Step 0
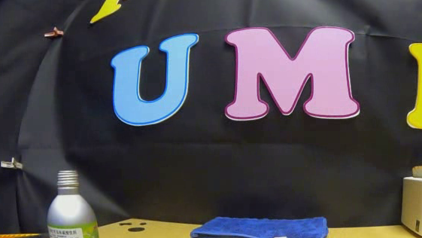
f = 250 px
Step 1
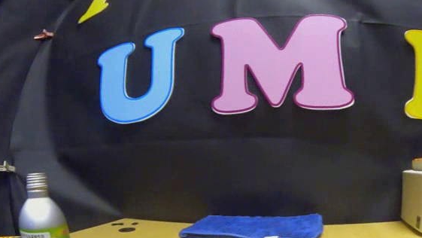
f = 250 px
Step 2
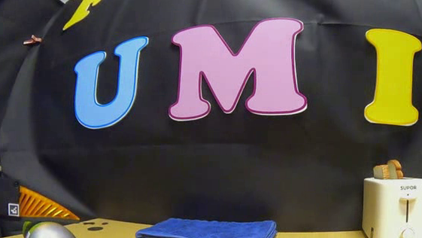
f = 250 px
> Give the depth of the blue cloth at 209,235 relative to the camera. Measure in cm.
Roughly 55.3 centimeters.
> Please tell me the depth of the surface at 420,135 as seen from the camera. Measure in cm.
Roughly 47.8 centimeters.
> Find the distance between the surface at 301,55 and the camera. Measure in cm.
Roughly 61.0 centimeters.
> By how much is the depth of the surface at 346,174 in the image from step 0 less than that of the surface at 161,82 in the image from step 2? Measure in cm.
13.4 centimeters.
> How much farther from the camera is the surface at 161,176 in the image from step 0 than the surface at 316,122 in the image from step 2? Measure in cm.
20.0 centimeters.
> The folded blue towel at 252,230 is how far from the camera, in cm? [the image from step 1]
Roughly 54.6 centimeters.
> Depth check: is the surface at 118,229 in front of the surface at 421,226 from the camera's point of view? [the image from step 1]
No.
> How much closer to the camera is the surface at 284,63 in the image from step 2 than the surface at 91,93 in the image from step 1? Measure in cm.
22.0 centimeters.
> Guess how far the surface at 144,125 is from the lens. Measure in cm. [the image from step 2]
Roughly 74.9 centimeters.
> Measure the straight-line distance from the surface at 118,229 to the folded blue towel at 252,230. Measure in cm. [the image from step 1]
Roughly 47.5 centimeters.
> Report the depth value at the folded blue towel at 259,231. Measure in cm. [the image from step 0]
Roughly 56.9 centimeters.
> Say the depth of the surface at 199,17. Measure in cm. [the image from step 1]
Roughly 72.1 centimeters.
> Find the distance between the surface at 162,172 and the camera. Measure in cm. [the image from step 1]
Roughly 75.8 centimeters.
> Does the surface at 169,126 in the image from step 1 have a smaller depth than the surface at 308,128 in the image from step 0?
No.
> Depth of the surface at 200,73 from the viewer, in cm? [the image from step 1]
Roughly 71.0 centimeters.
